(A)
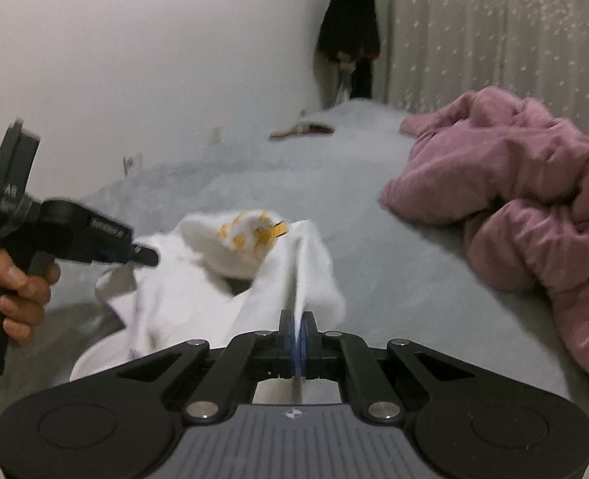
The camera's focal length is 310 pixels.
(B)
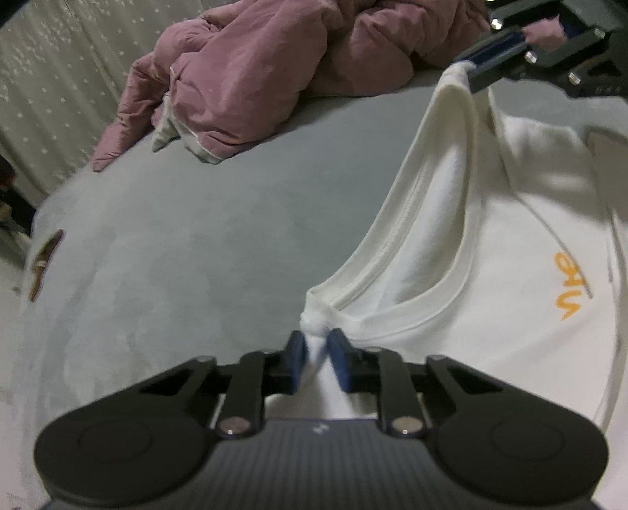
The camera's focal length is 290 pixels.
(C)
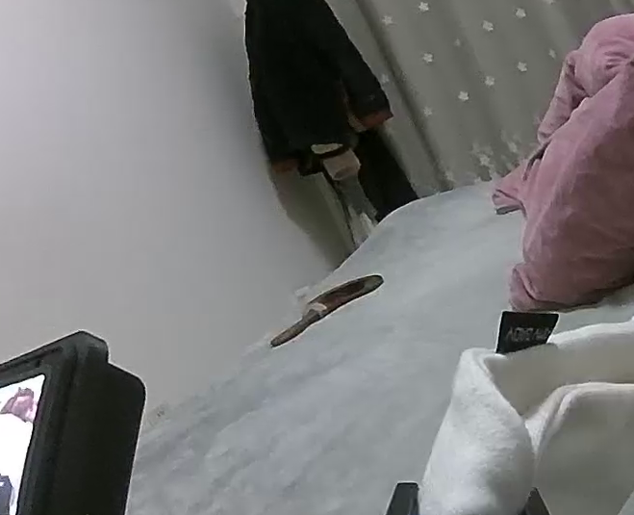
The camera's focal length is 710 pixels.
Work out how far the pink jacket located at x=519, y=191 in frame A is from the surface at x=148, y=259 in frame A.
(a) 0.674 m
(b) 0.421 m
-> b
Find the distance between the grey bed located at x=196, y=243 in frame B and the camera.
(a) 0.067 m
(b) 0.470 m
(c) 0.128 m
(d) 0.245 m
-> d
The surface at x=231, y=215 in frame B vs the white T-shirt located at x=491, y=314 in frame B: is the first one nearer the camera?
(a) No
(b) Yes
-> a
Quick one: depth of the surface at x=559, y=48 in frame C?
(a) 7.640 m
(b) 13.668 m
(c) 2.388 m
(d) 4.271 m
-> c
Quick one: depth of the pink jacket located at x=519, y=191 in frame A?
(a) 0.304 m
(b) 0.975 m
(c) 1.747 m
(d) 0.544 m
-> a
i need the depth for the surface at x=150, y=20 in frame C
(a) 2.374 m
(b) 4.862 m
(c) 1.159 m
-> a
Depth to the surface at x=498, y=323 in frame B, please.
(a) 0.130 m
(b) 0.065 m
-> a
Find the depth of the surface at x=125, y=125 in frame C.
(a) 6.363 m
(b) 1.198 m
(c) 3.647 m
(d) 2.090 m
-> d
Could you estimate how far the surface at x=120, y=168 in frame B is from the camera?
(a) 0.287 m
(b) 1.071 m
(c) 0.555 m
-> c
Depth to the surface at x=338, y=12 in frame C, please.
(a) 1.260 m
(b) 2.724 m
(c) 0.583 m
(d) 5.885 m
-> b
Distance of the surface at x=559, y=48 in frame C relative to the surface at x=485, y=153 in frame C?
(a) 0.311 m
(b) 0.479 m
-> b
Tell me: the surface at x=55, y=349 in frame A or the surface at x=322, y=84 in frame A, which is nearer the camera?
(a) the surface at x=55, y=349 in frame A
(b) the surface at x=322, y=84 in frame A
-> a
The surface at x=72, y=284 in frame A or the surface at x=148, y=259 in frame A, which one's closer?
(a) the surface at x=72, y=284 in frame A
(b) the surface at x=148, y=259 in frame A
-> b
